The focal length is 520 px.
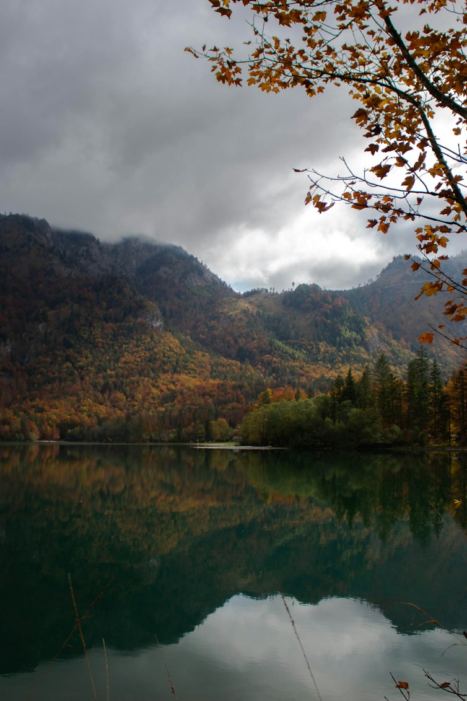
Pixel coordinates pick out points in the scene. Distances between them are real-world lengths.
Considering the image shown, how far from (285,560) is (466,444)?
54607mm

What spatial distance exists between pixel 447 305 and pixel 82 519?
24.4 metres

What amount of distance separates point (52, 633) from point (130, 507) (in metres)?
18.6

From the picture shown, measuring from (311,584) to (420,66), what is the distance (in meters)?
12.8

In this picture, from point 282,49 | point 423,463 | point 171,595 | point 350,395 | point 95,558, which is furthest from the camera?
point 350,395

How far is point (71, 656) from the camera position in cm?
946

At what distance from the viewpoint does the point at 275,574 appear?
15046 millimetres

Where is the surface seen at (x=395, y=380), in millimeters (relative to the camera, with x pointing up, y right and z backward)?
(-4459, 23478, -74477)

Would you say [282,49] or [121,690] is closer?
[282,49]

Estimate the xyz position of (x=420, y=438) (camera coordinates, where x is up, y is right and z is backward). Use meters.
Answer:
(-11.61, 24.57, -67.29)

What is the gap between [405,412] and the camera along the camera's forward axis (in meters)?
71.0

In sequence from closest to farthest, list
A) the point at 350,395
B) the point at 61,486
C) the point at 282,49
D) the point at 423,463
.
the point at 282,49, the point at 61,486, the point at 423,463, the point at 350,395

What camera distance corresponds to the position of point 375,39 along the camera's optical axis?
4.07 m

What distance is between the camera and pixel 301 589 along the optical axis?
43.5ft

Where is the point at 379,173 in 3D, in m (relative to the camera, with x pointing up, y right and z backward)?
(1.24, 1.03, -3.66)

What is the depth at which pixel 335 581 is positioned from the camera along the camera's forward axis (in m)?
13.9

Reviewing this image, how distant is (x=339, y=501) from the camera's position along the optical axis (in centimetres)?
2833

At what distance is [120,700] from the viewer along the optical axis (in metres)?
7.46

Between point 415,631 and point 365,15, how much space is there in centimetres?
1017

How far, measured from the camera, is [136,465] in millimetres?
65115

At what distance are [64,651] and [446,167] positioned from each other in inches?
404

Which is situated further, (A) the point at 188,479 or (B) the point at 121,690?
(A) the point at 188,479

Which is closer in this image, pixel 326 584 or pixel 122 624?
pixel 122 624
